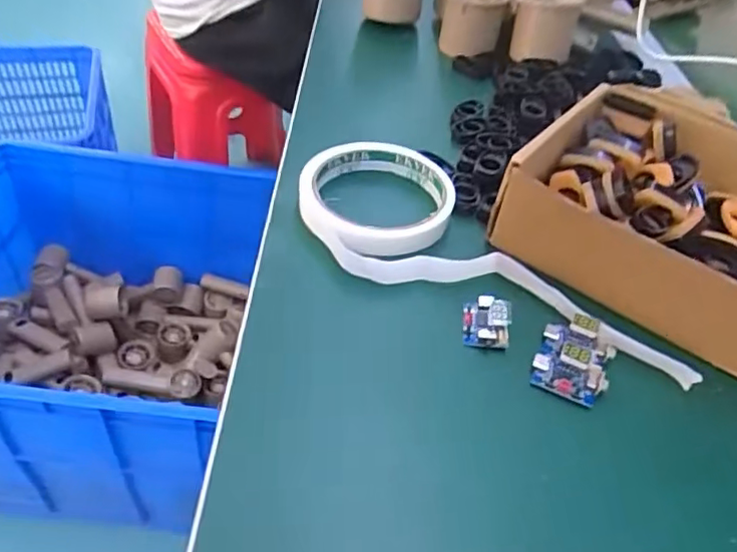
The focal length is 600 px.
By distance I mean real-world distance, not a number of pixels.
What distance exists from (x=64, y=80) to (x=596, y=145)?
1.220 m

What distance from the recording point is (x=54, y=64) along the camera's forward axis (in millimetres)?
1212

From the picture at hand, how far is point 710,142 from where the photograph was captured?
37.3 cm

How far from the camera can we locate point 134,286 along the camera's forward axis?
3.653ft

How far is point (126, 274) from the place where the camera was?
1.121m

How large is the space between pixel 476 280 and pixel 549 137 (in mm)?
91

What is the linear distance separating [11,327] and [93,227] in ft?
0.693

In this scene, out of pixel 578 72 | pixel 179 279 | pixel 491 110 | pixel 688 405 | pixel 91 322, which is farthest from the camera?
pixel 179 279

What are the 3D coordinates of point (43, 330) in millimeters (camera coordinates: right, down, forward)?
(-534, 89, 976)

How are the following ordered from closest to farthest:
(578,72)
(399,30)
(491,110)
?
(491,110) → (578,72) → (399,30)

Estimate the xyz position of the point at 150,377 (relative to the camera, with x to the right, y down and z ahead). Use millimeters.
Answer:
(-358, 166, 979)

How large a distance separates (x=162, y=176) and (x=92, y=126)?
1.494ft

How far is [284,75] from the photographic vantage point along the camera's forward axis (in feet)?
3.072

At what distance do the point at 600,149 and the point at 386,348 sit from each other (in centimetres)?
17.9

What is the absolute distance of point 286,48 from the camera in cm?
91.3

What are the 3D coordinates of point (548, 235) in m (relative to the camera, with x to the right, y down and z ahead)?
(0.095, -0.021, 0.317)

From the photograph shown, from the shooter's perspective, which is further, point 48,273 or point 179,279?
point 179,279

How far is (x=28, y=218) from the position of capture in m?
1.020

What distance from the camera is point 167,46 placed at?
3.433ft

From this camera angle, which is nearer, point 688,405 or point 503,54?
point 688,405

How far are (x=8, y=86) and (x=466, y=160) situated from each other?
1.213 meters

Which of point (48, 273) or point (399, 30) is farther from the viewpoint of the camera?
point (48, 273)

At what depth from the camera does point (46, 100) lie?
128.1 centimetres
